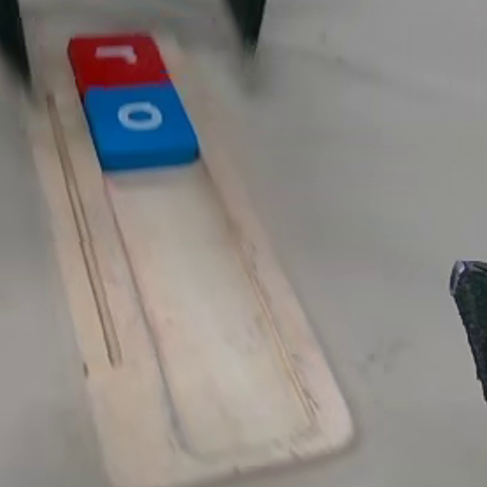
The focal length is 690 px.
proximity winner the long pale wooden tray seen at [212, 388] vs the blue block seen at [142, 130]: The long pale wooden tray
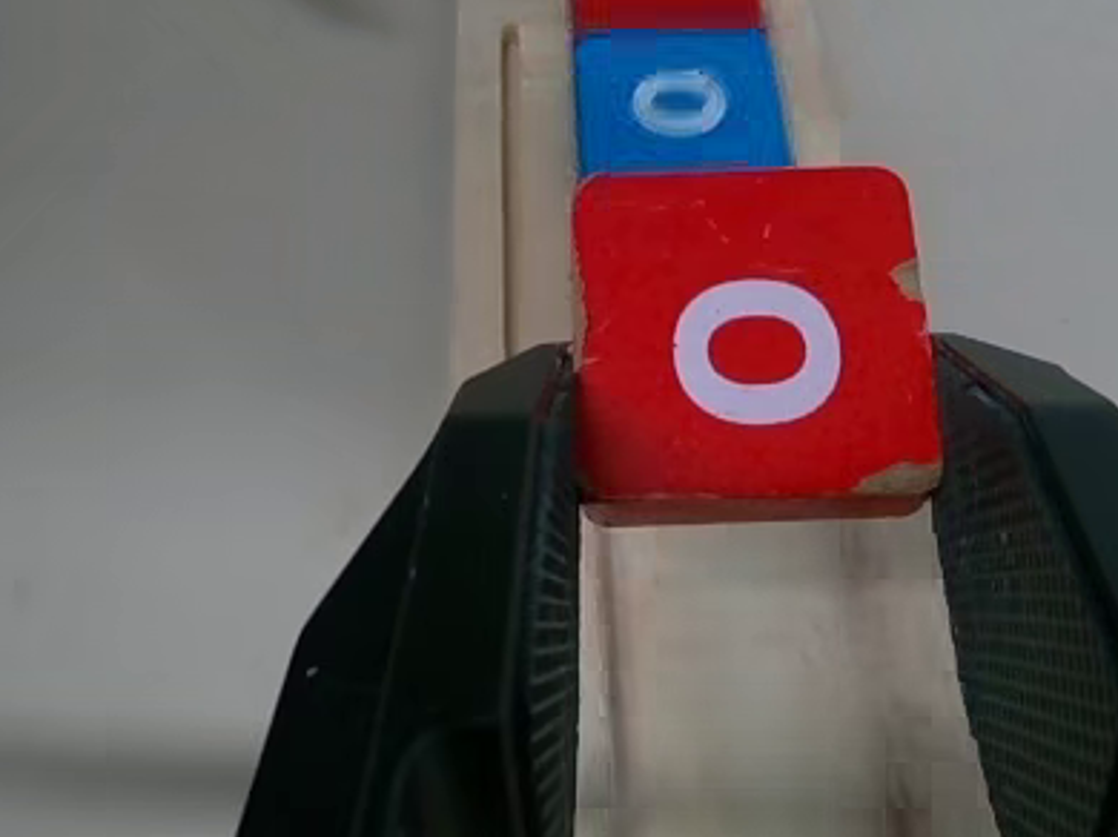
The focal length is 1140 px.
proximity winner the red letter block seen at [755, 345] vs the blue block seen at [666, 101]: The red letter block
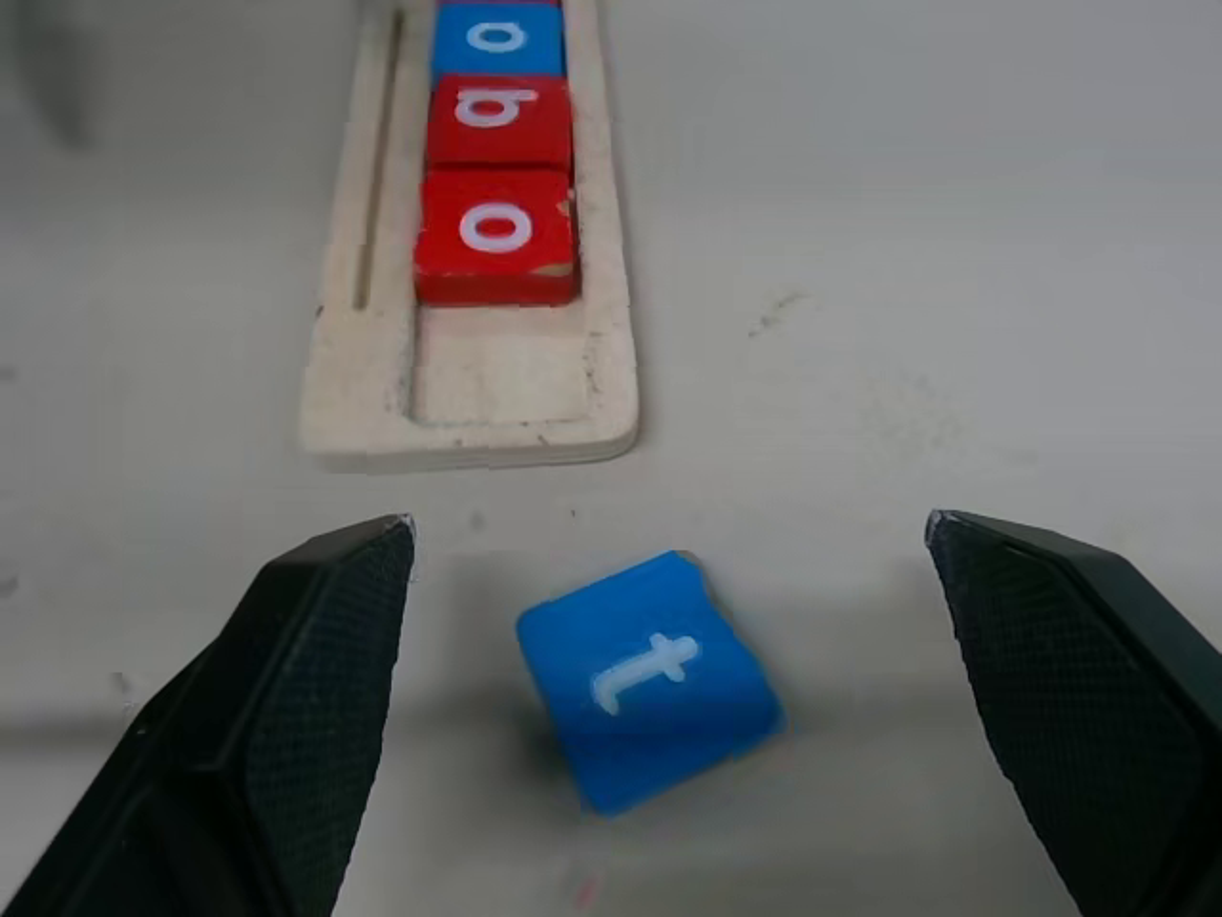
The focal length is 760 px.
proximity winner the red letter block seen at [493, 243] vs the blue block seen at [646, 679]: The blue block
